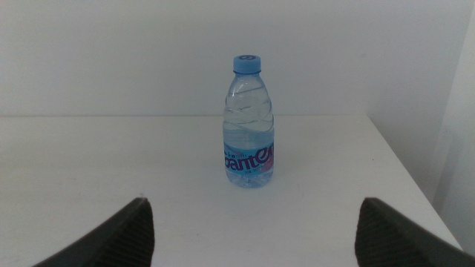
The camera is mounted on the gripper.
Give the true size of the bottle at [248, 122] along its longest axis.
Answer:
16.6 cm
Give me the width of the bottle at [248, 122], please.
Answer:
6.2 cm
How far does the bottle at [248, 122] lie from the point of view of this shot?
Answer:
40.2 cm
